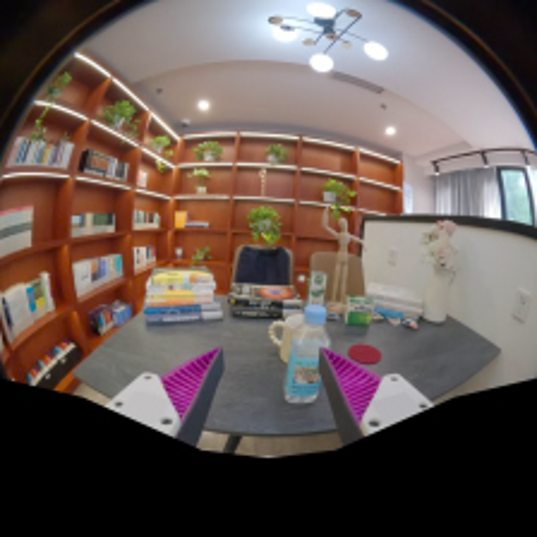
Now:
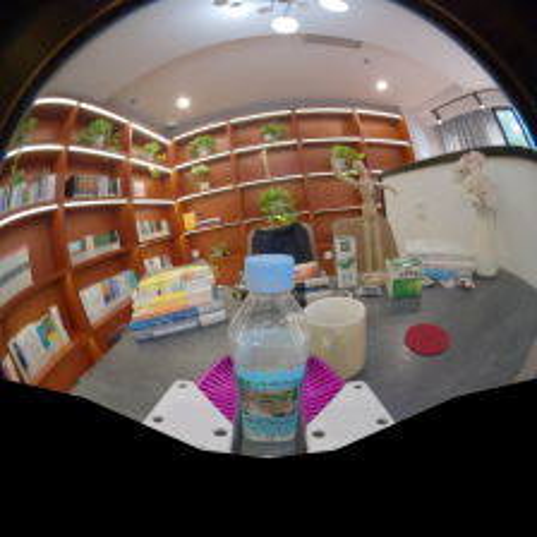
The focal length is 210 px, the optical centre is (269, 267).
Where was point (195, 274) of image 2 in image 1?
[201, 278]
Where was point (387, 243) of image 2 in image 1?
[353, 282]
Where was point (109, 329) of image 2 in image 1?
[90, 306]
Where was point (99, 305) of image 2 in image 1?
[86, 281]
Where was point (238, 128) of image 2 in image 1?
[246, 142]
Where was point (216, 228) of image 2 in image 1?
[204, 233]
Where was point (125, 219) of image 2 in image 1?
[125, 205]
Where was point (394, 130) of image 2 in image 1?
[390, 174]
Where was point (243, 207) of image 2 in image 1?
[232, 218]
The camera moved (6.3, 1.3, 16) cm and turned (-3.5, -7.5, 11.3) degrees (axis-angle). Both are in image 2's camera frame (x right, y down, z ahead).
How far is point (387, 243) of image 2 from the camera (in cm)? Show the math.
In image 1: (353, 282)
Lens distortion: too large to triangulate
Depth by eye: about 108.1 cm
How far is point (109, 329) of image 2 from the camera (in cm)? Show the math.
In image 1: (90, 306)
Lens distortion: too large to triangulate
Depth by eye: about 128.0 cm
